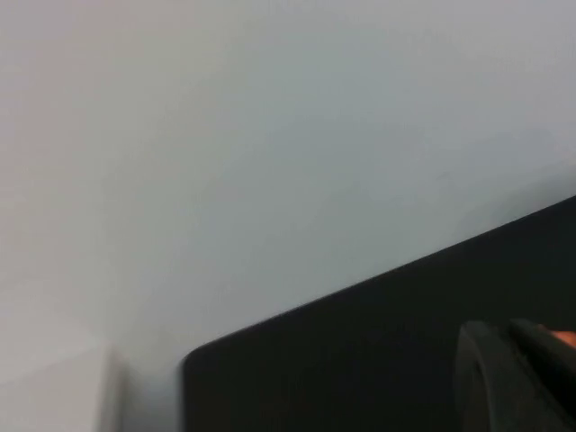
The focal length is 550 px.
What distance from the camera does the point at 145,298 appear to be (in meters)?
0.699

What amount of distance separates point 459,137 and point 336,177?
0.161 m

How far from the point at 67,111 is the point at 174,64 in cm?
12.3

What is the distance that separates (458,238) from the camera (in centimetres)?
74.3

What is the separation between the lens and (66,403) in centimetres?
64.0

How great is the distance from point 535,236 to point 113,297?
0.546 m

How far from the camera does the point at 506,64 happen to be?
0.653 m

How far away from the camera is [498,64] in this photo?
25.64 inches

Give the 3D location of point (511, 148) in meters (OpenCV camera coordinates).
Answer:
(0.281, -0.093, 0.701)

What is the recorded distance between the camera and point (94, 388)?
0.647 metres

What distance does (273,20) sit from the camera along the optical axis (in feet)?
1.912

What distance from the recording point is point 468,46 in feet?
2.083

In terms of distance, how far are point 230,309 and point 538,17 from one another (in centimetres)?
51.6

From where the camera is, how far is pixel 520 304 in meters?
0.609

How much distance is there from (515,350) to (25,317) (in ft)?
2.284

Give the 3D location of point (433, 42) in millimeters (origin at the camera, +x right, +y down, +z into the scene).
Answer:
(162, -202, 625)

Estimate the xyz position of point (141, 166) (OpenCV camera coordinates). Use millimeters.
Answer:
(-168, -62, 623)

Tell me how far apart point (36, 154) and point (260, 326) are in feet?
1.144
